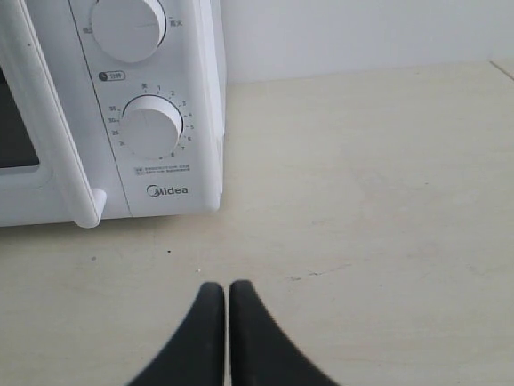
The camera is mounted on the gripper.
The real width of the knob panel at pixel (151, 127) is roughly 5 cm.
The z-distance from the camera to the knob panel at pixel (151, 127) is 33 cm.
